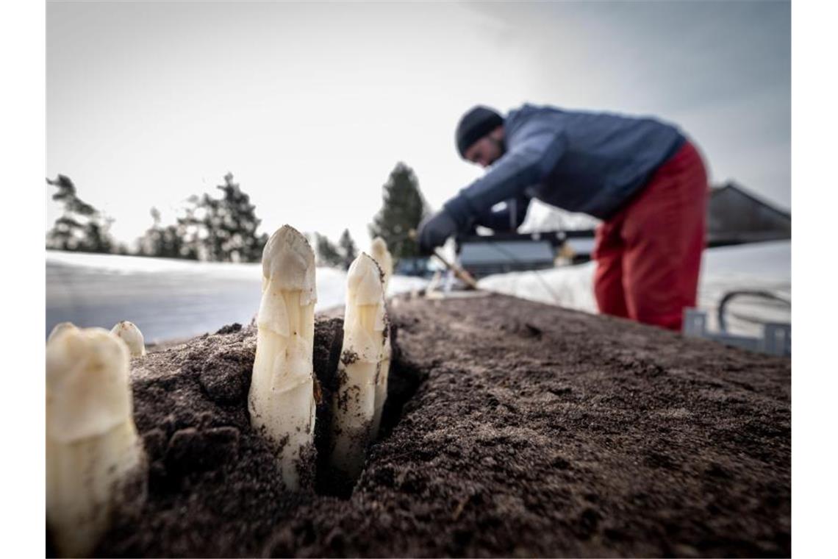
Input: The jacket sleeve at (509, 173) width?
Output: 0.15 meters
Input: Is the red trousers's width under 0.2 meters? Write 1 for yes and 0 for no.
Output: 0
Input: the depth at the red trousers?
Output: 1.39 meters
